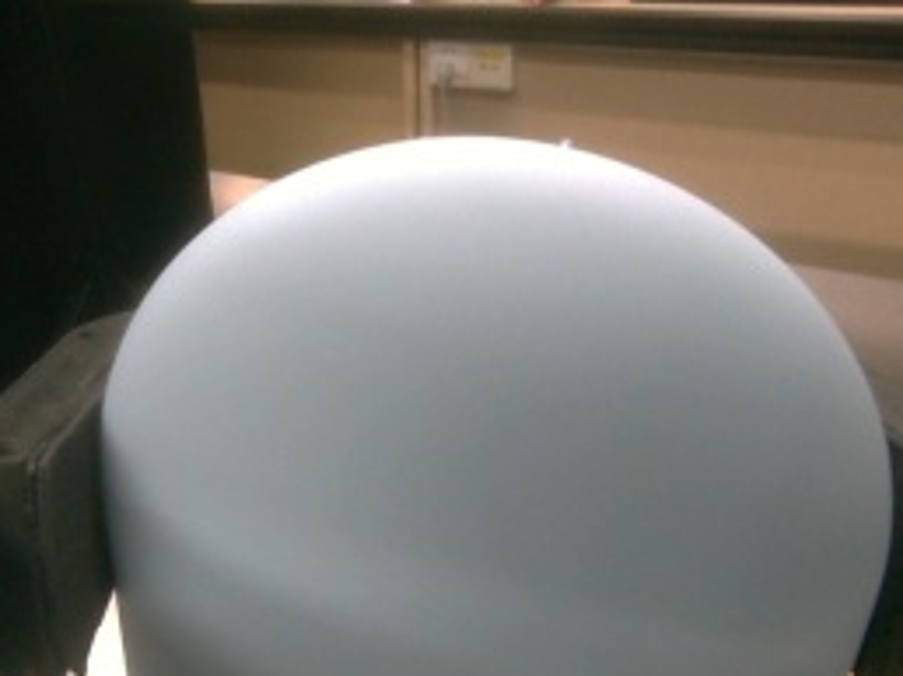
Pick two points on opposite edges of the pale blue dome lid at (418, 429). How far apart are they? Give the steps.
True size ~ 7.4 cm
Edges: (106, 429), (883, 429)
Apparent size = 883 - 106 = 777 px
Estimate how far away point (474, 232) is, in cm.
6.8
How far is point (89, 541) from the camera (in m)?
0.076
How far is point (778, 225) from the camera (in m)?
1.436
